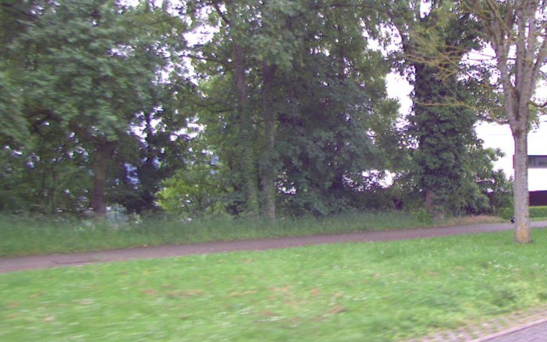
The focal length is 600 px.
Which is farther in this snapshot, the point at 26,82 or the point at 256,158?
the point at 256,158

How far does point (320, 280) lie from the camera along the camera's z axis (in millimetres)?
7764

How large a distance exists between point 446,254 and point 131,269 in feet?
17.1

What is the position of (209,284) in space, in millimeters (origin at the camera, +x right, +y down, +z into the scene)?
(-812, 1424, 7862)

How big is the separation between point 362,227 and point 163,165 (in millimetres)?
14599

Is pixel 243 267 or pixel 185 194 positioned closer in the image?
pixel 243 267

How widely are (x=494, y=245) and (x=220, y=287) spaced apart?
7.06 metres

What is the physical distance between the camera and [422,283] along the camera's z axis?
7463 millimetres

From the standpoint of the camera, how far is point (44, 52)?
15443mm

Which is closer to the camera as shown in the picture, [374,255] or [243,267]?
[243,267]

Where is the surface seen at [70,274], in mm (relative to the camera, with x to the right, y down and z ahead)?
(-3047, 1520, 9490)

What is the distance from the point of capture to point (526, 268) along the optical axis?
28.4ft

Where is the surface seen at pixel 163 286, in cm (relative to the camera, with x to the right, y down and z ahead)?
(-138, 142, 784)

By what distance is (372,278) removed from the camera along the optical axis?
25.9 feet

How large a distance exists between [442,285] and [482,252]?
2818 mm

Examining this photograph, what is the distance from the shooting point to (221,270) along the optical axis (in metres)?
9.33

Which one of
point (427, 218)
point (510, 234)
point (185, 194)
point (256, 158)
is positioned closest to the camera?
point (510, 234)

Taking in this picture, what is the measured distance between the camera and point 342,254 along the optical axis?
11035mm

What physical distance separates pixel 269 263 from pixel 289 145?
935 centimetres

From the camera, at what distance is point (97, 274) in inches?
373

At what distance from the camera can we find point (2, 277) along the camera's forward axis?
31.7 ft

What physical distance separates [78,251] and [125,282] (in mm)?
6338

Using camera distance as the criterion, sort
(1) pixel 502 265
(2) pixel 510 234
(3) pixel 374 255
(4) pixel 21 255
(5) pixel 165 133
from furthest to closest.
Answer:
(5) pixel 165 133
(2) pixel 510 234
(4) pixel 21 255
(3) pixel 374 255
(1) pixel 502 265
